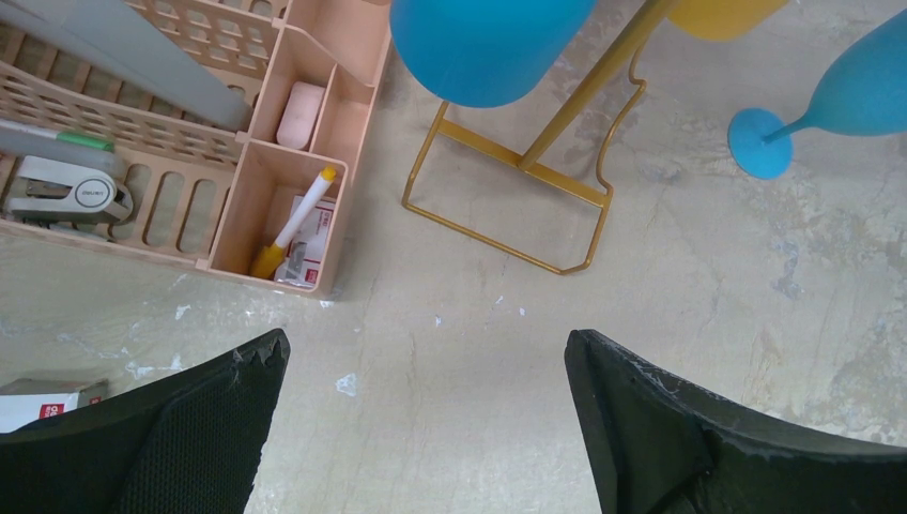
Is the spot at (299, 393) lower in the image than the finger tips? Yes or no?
Yes.
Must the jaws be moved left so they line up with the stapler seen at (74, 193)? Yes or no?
Yes.
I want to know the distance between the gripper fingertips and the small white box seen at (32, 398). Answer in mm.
Measured at the fingertips, my distance to the small white box seen at (32, 398) is 295 millimetres.
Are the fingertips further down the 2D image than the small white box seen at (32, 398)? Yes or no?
No.
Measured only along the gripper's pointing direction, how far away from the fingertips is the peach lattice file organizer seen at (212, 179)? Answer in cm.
The approach depth from the fingertips to the peach lattice file organizer seen at (212, 179) is about 19.9 centimetres.
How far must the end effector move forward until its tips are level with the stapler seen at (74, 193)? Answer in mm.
In the gripper's forward direction, the gap from the tips to the stapler seen at (74, 193) measures 157 millimetres.
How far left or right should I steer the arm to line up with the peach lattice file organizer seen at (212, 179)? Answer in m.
Measured sideways from the fingers, the position of the peach lattice file organizer seen at (212, 179) is 0.181 metres left.
